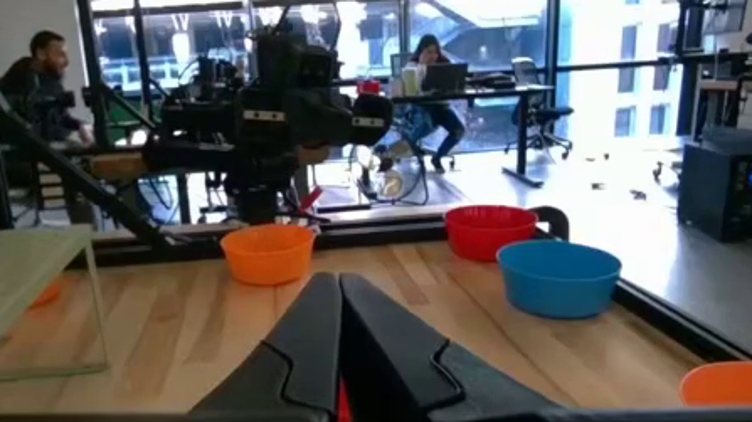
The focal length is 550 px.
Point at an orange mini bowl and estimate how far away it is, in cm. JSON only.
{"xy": [259, 268], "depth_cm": 65.1}
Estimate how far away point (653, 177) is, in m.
4.18
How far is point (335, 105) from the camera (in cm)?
62.1
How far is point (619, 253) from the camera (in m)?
3.01
